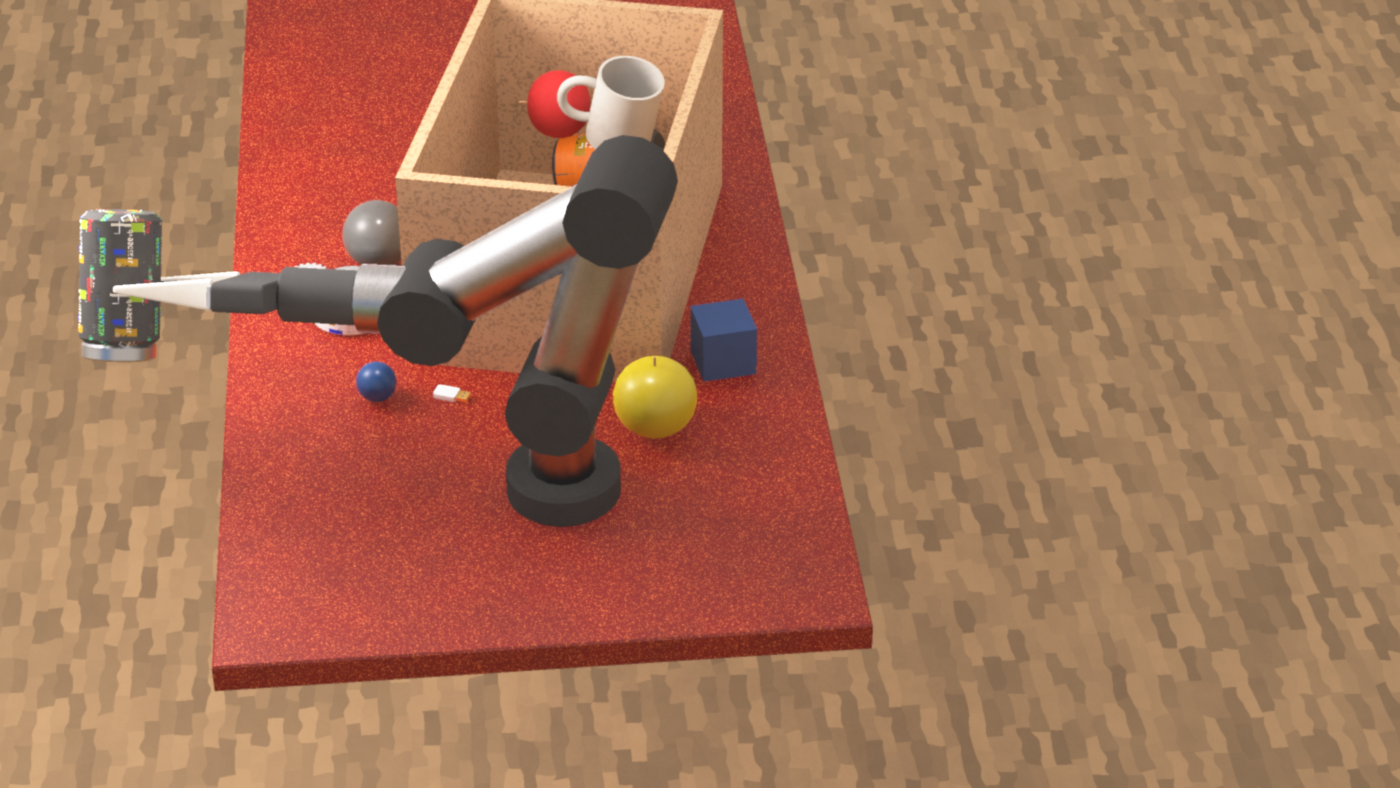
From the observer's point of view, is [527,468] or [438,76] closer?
[527,468]

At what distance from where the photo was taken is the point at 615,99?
9.775 ft

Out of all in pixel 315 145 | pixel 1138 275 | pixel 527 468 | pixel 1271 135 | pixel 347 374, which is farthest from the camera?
pixel 1271 135

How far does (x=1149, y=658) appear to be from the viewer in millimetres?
3803

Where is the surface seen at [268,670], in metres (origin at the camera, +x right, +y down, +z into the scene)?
(-0.383, 0.246, 2.597)

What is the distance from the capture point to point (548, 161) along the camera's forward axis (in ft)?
10.600

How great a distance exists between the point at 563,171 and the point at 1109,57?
7.150ft

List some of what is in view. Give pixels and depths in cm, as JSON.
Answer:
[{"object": "ball", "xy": [376, 381], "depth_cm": 287.8}]

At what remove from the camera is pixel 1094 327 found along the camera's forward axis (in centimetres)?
440.3

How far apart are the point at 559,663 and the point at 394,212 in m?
0.642

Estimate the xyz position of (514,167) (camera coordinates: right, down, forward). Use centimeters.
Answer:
(-20.6, -25.1, 324.3)

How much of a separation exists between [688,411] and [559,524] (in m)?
0.183

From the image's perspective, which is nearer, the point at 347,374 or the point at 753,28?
the point at 347,374

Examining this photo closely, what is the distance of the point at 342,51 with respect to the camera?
136.38 inches

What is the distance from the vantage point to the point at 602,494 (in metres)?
2.740

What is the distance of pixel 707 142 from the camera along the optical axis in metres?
3.079

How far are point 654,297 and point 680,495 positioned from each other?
0.207 metres

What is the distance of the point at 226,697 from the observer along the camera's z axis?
3741mm
